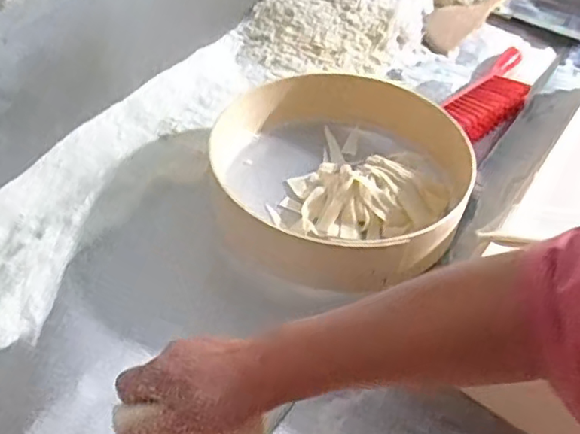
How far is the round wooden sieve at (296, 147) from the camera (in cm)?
70.3
